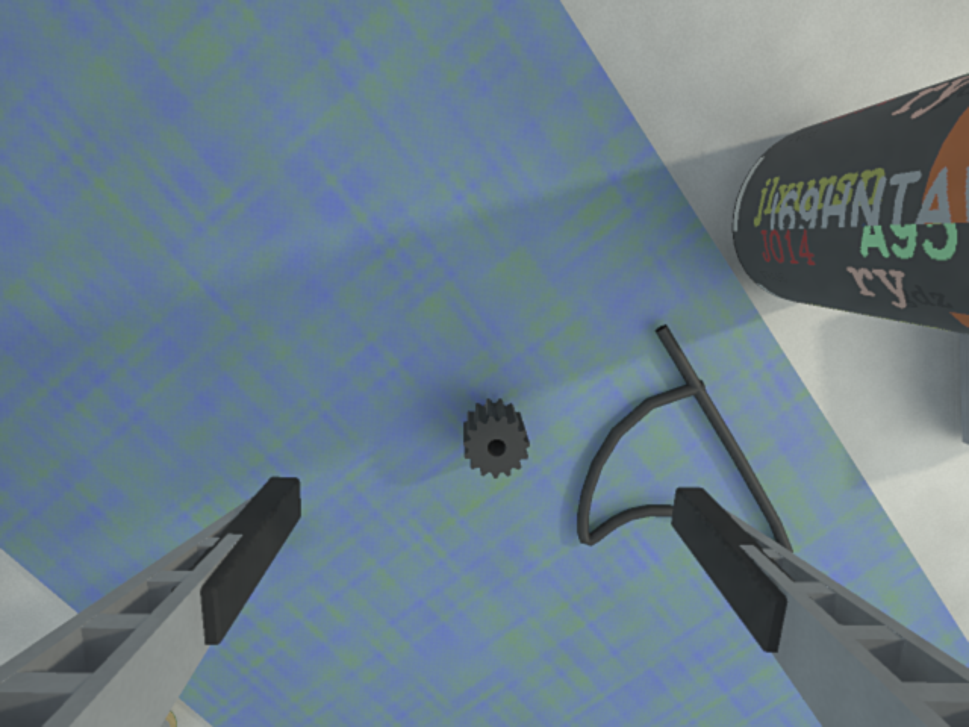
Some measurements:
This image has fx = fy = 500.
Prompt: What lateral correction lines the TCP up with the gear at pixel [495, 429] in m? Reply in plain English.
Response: Estimate: 0.003 m right.

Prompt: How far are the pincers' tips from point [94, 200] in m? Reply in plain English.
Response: Looks like 0.145 m.

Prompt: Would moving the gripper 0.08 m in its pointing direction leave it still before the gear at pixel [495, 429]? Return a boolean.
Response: False

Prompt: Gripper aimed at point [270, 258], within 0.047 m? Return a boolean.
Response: False

